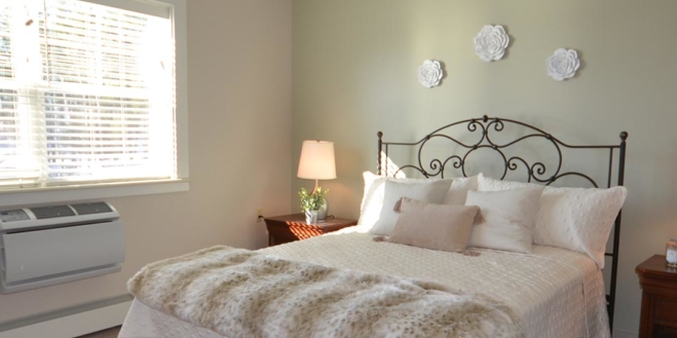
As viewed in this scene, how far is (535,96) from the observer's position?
339 centimetres

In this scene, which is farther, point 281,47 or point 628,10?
point 281,47

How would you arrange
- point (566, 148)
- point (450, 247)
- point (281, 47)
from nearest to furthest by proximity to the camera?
point (450, 247)
point (566, 148)
point (281, 47)

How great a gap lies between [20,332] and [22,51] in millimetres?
1609

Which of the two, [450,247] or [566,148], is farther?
[566,148]

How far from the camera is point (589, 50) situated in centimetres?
319

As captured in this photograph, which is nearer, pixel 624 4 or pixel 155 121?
pixel 624 4

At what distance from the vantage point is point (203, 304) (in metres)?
2.03

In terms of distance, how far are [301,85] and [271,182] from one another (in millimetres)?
896

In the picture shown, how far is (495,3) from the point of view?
3.50 metres

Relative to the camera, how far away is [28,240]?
2731 millimetres

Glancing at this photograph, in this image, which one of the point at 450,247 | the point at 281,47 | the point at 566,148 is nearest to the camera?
the point at 450,247

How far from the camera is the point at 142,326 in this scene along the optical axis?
2.38m

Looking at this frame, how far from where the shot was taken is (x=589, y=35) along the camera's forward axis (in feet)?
10.4

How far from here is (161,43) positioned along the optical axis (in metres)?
3.62

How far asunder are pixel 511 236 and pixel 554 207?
13.8 inches

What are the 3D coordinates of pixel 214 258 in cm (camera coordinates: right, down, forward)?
(-60, 43, 248)

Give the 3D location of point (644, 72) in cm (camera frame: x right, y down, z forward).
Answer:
(173, -55, 303)

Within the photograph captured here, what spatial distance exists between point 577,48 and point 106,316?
3.41 meters

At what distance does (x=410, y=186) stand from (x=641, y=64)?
1474 millimetres

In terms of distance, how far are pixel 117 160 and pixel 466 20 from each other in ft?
8.42

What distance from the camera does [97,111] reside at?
3.30 meters

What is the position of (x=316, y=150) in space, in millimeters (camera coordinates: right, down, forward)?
(-175, -145, 4066)
